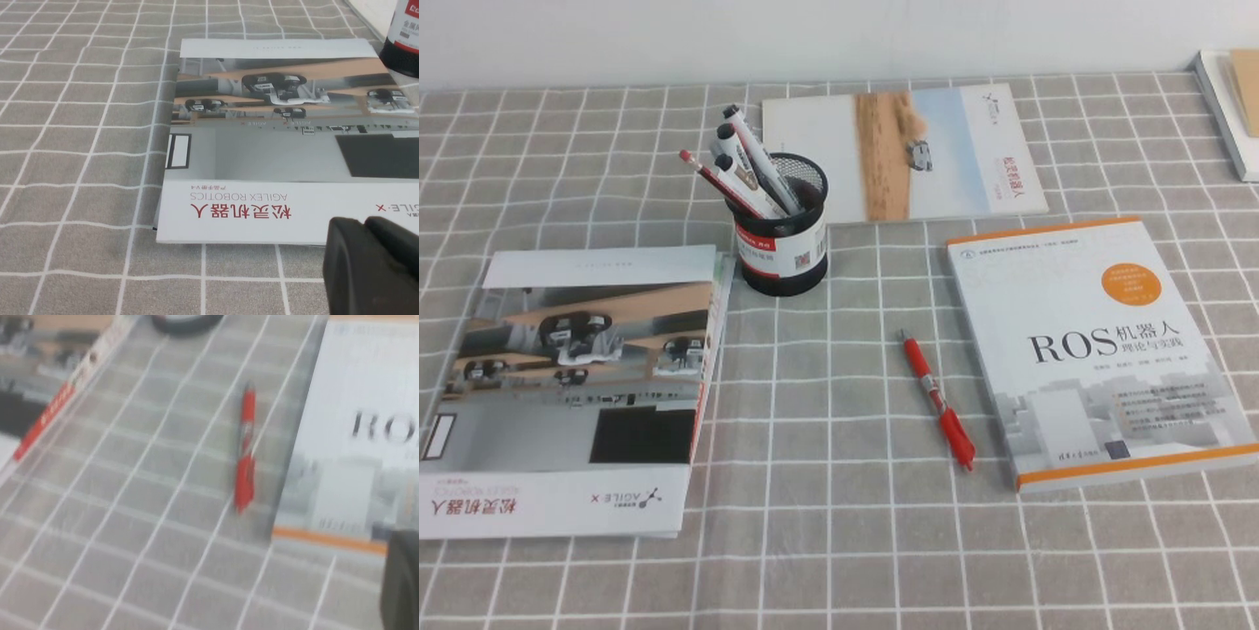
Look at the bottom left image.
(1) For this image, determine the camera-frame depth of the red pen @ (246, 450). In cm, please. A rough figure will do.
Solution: 49 cm
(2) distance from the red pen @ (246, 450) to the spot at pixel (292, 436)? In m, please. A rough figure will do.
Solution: 0.04 m
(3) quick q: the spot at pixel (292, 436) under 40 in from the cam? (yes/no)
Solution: yes
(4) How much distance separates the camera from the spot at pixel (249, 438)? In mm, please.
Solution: 497 mm
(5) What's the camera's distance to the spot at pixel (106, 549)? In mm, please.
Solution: 460 mm
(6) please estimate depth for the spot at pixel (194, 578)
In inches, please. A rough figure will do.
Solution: 17 in
